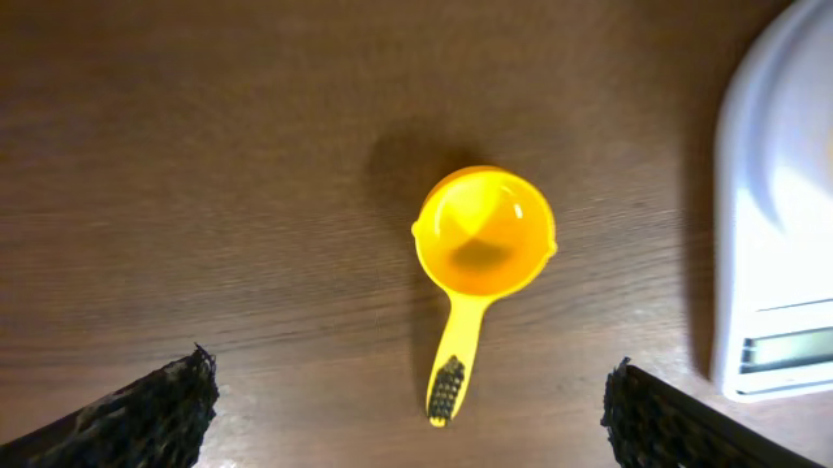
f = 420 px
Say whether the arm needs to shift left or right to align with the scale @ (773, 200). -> right
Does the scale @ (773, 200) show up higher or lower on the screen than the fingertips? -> higher
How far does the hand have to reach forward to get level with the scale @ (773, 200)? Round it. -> approx. 12 cm
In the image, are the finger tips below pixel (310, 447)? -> no
